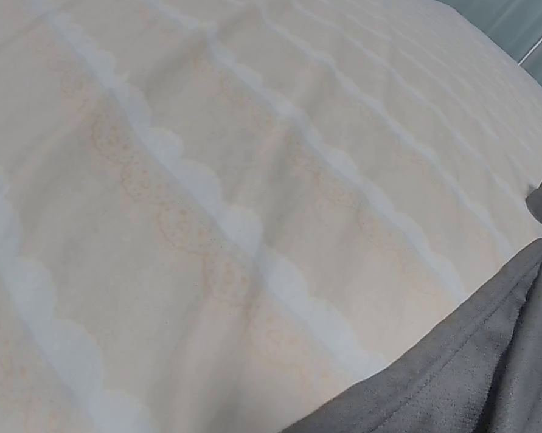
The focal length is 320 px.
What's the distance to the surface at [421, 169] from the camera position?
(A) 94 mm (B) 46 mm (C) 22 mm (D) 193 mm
(D)
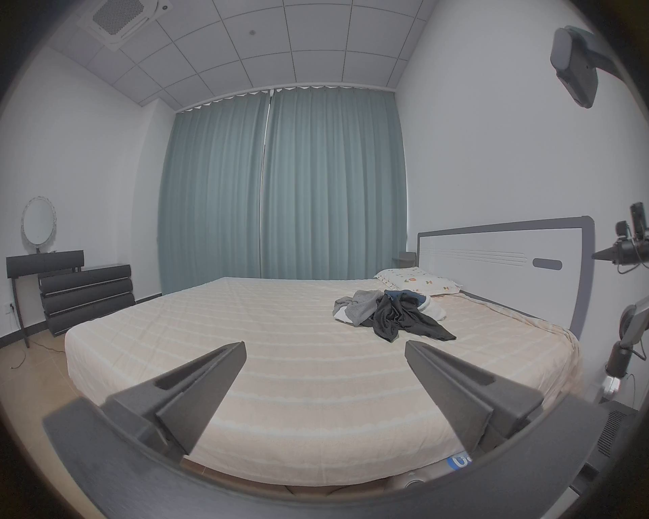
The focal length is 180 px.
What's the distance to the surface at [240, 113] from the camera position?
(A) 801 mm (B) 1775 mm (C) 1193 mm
(B)
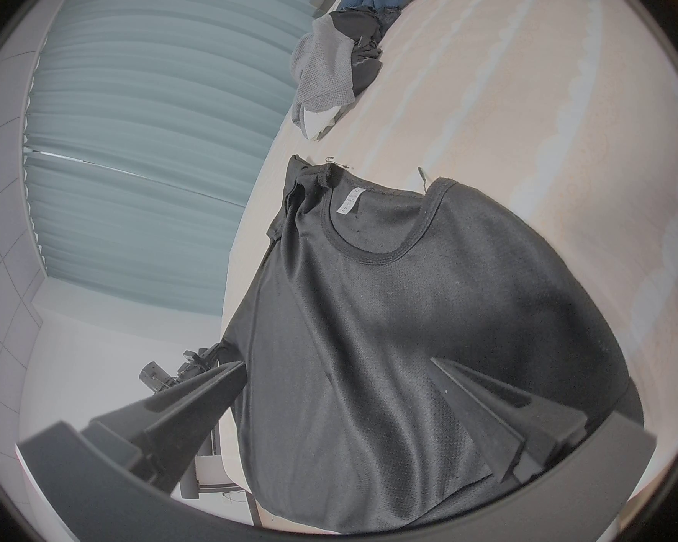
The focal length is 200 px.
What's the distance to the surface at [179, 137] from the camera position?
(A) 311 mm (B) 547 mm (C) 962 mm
(C)
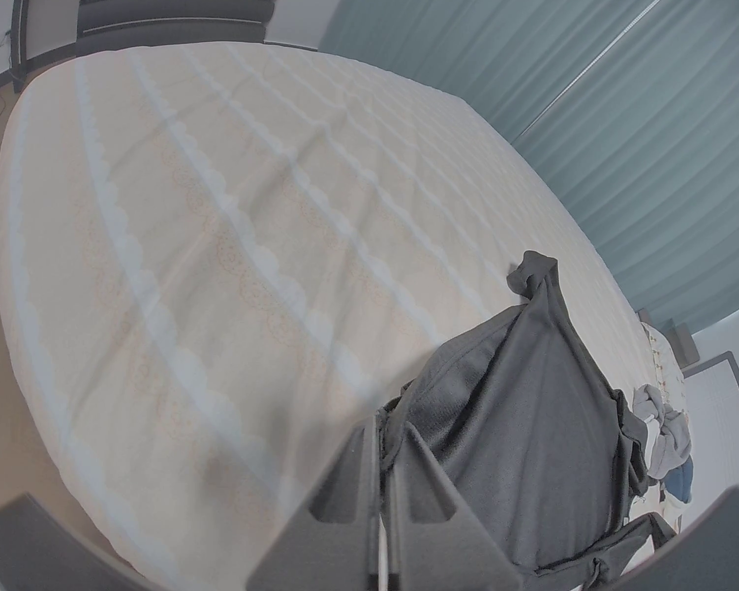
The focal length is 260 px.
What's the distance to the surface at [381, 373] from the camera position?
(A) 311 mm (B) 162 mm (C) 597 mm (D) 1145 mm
(B)
